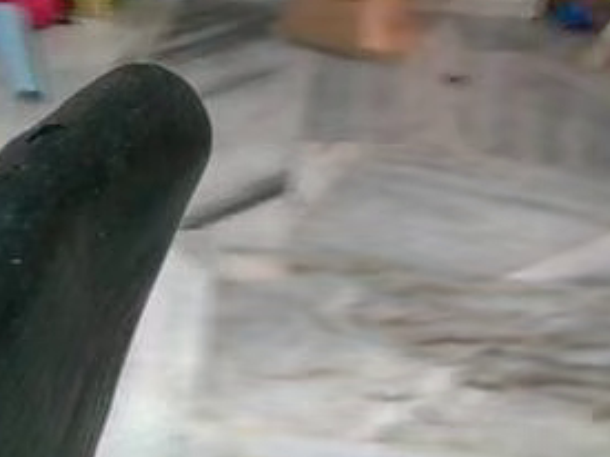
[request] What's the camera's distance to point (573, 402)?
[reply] 113.1 centimetres
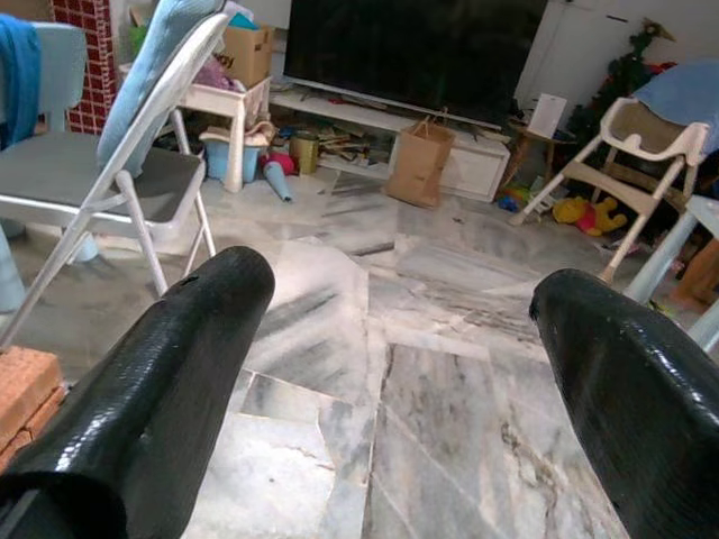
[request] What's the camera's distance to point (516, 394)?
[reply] 123.9 centimetres
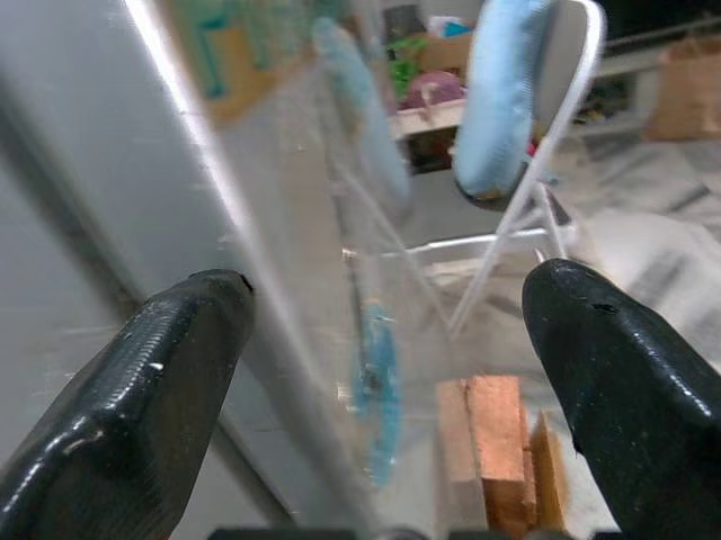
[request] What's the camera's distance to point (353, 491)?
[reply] 13.8 centimetres
